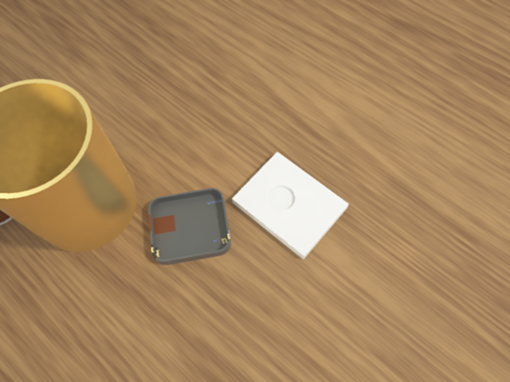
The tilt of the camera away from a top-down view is 25 deg.
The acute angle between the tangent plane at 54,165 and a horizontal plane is 89 deg.
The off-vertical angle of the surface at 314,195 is 90 deg.
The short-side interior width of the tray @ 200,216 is 2 in.
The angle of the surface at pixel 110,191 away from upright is 1 deg.
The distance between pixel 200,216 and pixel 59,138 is 5 in.
